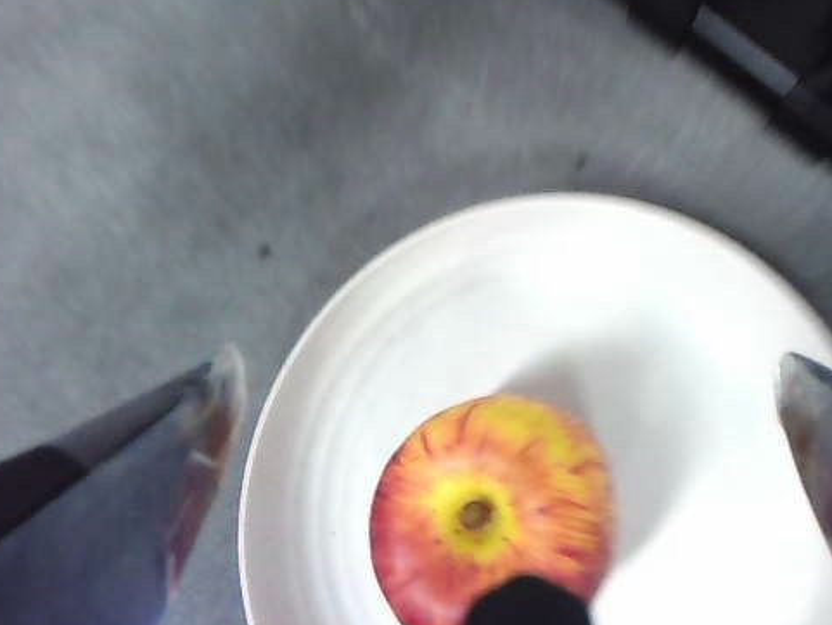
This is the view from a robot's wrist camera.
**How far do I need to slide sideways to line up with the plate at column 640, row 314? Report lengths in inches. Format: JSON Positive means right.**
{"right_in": 1.7}

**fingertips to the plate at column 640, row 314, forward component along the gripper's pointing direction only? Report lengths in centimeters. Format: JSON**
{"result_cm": 11.8}

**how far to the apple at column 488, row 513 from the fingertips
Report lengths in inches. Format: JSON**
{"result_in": 3.2}

